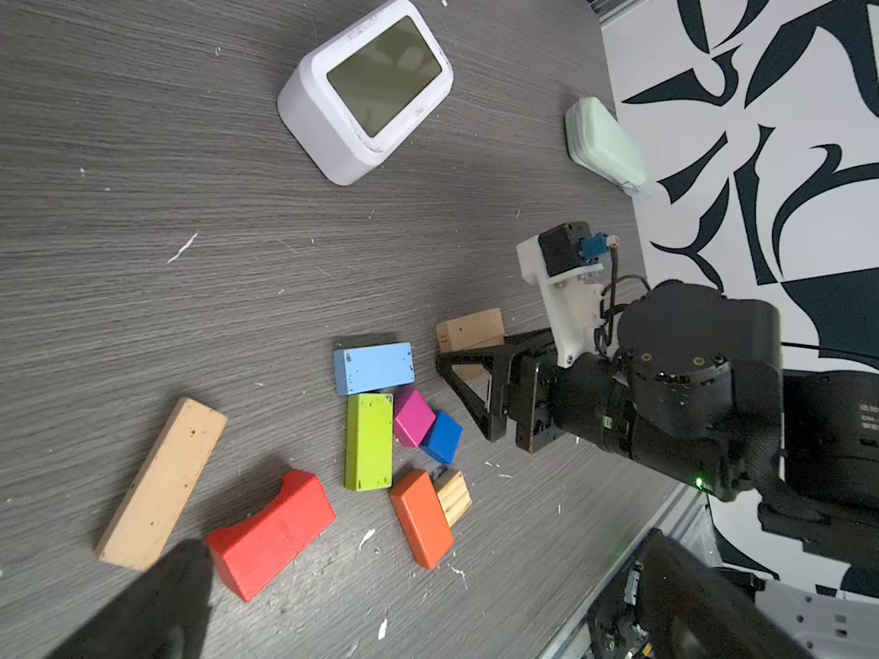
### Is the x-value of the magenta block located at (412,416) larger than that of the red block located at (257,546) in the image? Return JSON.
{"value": "yes"}

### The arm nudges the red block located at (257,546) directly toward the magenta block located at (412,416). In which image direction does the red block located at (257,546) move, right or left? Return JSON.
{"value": "right"}

